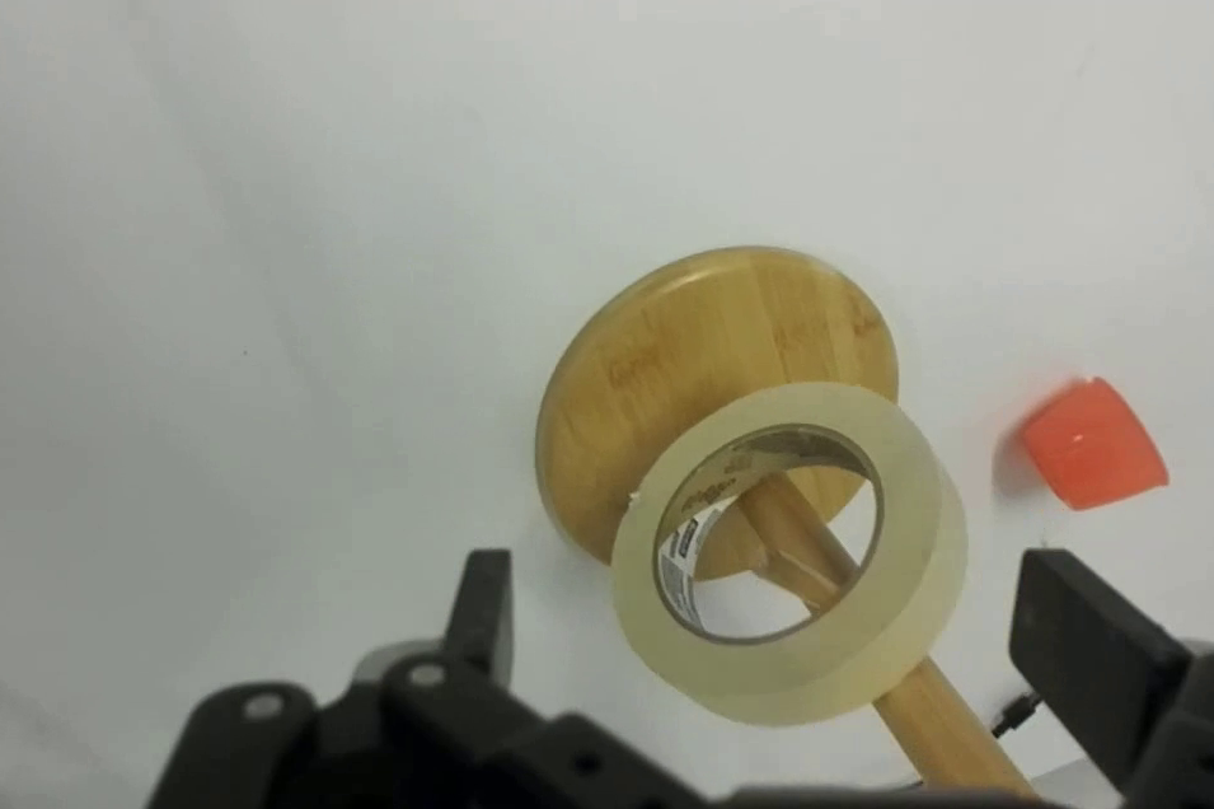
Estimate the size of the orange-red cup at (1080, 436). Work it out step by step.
Physical span ≈ 5.7 cm
Endpoints: (1051, 396), (1126, 498)
Span in pixels = √((1126 - 1051)² + (498 - 396)²) = 127 px
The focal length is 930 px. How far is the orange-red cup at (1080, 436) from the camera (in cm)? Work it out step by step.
Depth = focal length × physical span / span in pixels = 930 × 5.7 / 127 = 41.7 cm
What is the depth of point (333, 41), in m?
0.29
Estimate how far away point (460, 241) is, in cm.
33.8
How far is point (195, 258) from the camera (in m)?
0.32
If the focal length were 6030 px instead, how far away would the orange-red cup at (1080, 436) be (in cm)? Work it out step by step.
Depth = focal length × physical span / span in pixels = 6030 × 5.7 / 127 = 270.6 cm
